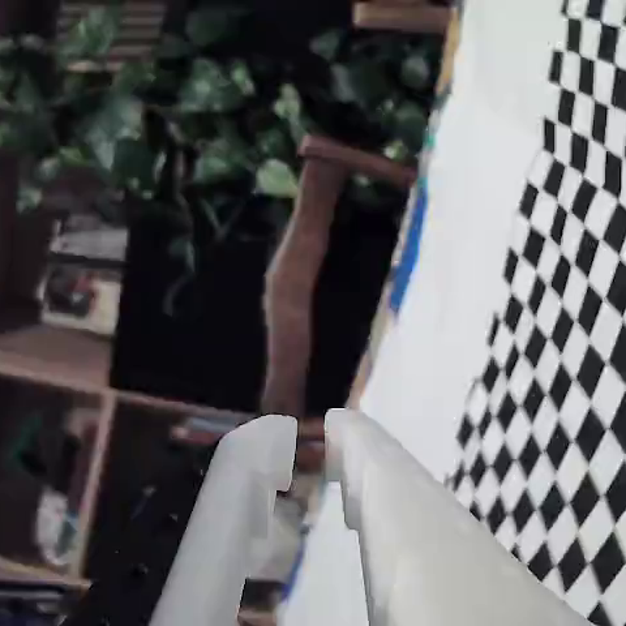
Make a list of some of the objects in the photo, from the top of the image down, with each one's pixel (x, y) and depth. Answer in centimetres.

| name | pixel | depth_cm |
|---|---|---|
| blue object | [410, 256] | 61.5 |
| brown wooden chair | [292, 273] | 88.9 |

